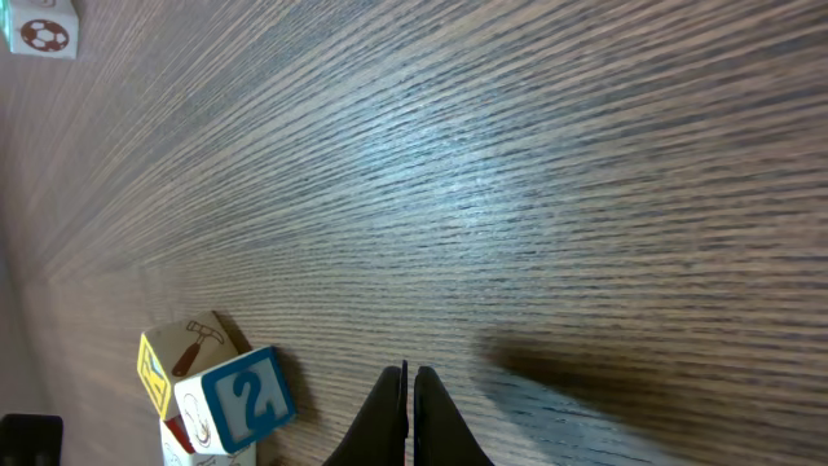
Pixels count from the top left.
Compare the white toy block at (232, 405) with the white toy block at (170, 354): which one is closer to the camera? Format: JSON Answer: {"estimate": "white toy block at (232, 405)"}
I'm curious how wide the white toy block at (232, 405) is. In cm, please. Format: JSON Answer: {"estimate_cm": 3.8}
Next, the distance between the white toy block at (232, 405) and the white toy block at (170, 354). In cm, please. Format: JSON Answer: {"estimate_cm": 4.4}
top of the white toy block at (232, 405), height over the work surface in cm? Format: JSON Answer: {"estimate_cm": 3.0}
